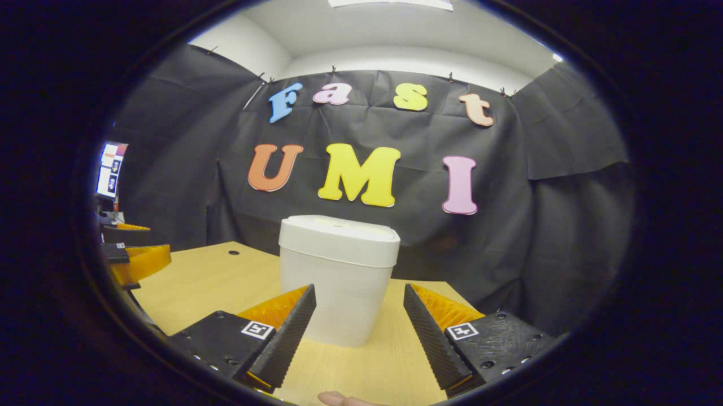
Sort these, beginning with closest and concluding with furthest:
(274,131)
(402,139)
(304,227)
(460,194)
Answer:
(304,227) < (460,194) < (402,139) < (274,131)

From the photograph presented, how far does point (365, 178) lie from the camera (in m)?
0.797

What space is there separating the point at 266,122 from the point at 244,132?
0.172m

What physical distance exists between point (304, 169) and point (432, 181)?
24.15 inches

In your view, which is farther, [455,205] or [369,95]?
[369,95]

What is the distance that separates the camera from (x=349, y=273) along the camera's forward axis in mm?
255

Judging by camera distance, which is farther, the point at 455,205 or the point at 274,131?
the point at 274,131

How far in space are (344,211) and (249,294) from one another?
1.817 feet

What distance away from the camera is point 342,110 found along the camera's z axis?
0.847 meters

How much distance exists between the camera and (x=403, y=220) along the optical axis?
0.760 meters

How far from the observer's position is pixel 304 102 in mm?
885

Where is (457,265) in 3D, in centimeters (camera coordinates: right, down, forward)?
(43.4, 29.5, 71.5)

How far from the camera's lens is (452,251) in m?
0.720

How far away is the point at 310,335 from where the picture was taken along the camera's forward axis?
27.5 centimetres

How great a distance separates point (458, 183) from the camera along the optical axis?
715 millimetres

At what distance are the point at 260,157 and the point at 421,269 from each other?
1072 millimetres

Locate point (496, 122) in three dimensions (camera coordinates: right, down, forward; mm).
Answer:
(746, -554, 676)

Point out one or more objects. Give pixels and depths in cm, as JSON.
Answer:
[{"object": "white garbage bin", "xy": [339, 282], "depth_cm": 25.7}]
